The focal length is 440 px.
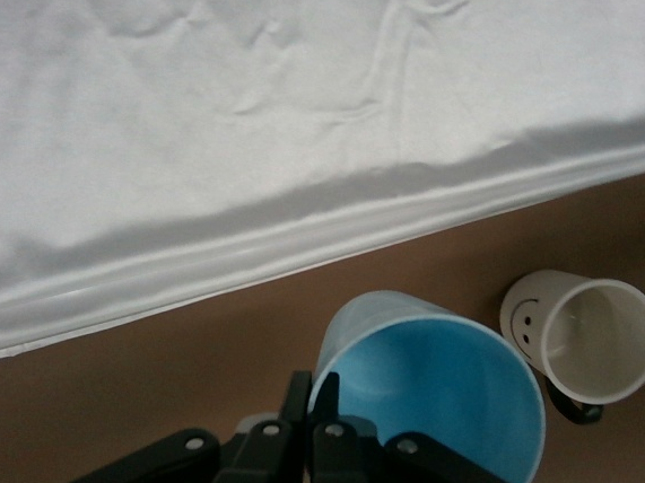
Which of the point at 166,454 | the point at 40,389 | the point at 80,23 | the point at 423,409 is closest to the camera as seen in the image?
the point at 166,454

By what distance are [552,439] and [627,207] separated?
229 mm

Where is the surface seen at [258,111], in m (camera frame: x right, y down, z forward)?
(-0.054, -0.110, 0.373)

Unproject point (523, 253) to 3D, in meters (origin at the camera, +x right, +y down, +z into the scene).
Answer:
(0.183, 0.011, 0.389)

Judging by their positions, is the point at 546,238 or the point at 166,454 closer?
the point at 166,454

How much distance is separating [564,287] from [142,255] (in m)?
0.338

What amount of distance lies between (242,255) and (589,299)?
0.302 m

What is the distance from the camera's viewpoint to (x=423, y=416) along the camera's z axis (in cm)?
19.6

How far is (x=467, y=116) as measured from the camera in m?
0.375

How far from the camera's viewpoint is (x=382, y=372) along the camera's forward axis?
21.5 cm

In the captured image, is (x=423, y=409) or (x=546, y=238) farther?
(x=546, y=238)

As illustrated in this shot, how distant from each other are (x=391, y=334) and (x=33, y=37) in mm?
375

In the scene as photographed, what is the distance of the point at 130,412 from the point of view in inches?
15.46

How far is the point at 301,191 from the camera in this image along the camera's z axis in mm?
375

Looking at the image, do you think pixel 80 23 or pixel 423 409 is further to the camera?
pixel 80 23

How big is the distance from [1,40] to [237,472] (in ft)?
1.383

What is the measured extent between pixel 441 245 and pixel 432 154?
8.1 cm

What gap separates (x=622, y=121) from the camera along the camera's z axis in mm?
380

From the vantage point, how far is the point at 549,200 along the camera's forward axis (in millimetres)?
385

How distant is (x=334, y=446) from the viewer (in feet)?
0.362

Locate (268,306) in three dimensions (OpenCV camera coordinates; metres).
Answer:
(-0.047, 0.057, 0.388)

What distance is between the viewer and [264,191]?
0.375m

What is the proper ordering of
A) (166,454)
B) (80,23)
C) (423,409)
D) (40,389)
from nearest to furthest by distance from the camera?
1. (166,454)
2. (423,409)
3. (80,23)
4. (40,389)
